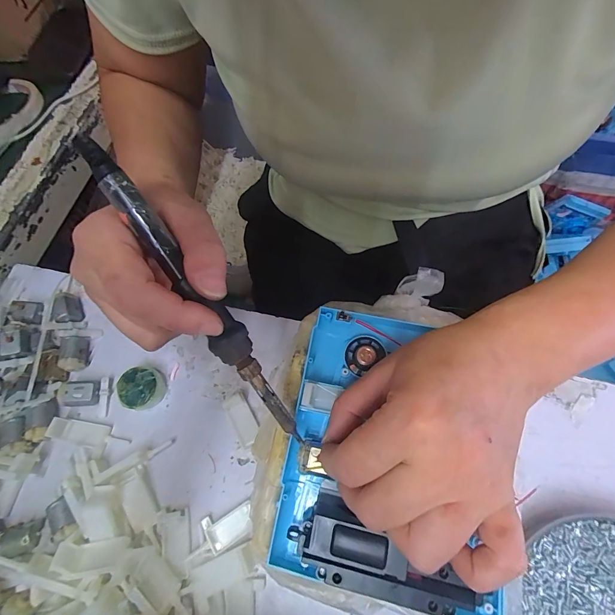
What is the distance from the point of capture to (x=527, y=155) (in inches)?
8.81

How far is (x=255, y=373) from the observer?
0.192 metres

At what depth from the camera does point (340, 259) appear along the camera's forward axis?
1.271 feet

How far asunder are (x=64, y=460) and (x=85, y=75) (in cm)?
45.0

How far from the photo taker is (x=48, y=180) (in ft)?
1.200

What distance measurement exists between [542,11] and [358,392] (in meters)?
0.205

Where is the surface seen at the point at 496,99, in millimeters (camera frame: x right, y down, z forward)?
(104, -114, 185)

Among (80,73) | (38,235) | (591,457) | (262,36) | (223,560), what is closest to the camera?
(262,36)

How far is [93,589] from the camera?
0.212 metres

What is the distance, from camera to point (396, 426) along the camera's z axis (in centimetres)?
15.2

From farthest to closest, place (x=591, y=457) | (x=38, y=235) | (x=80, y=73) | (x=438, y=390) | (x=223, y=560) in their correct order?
1. (x=80, y=73)
2. (x=38, y=235)
3. (x=591, y=457)
4. (x=223, y=560)
5. (x=438, y=390)

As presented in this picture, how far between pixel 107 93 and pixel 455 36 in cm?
30.5

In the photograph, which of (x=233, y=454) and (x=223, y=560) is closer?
(x=223, y=560)

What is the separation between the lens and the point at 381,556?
16.9cm

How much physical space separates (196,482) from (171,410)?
0.059m

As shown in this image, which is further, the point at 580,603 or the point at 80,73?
the point at 80,73

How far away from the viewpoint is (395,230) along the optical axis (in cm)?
35.1

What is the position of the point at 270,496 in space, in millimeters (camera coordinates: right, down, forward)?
(-23, 118, 211)

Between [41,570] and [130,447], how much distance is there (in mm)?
80

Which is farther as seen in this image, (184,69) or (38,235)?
(38,235)

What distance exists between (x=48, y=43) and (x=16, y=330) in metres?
0.481

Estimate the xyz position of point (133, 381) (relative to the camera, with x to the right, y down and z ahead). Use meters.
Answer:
(-0.137, 0.059, 0.266)

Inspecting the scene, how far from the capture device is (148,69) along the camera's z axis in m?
0.310
